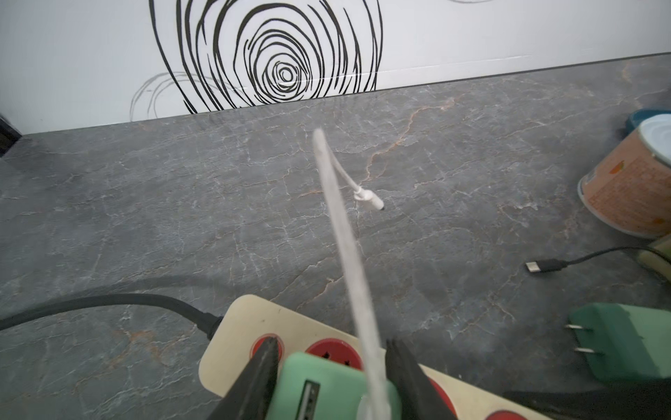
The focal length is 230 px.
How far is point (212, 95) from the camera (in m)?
0.37
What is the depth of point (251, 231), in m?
0.23
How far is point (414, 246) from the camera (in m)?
0.21
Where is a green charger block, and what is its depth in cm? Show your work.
Location: (320, 388)
Edge pixels: (275, 386), (366, 386)
Size in pixels = 366 - 275 = 91 px
Real size ≈ 2.9 cm
Distance = focal length · real size / size in pixels = 230 · 2.9 / 91 = 7.3 cm
